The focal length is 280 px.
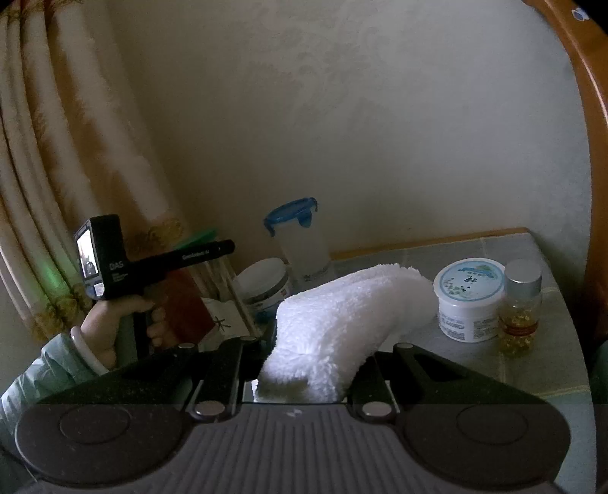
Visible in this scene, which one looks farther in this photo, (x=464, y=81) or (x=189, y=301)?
(x=189, y=301)

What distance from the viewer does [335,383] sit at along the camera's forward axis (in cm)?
7.4

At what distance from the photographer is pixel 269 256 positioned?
26.43 inches

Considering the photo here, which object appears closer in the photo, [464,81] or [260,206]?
[464,81]

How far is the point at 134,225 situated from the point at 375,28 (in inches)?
22.56

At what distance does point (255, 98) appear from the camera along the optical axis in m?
0.485

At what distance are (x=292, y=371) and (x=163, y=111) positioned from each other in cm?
73.8

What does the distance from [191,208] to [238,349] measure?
0.703m

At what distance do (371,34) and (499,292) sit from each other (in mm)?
422

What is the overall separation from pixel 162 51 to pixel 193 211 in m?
0.445

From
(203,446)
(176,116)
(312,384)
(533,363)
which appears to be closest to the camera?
(203,446)

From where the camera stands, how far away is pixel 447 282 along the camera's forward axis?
26.6 centimetres

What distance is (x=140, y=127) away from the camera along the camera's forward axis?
2.023 feet

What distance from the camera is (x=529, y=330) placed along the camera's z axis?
0.191 meters

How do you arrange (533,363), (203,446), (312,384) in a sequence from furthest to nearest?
(533,363), (312,384), (203,446)

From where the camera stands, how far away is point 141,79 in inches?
21.98

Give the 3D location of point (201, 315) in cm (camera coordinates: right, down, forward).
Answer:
(-21.5, 11.1, 61.1)

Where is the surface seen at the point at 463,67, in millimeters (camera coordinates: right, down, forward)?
(255, -304, 299)

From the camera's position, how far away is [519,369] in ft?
0.612

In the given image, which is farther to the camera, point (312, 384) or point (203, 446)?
point (312, 384)

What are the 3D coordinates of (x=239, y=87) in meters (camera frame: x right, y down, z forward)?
(-0.116, -0.360, 0.483)

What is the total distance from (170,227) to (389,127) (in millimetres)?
470

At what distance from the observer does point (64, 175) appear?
38.9 centimetres
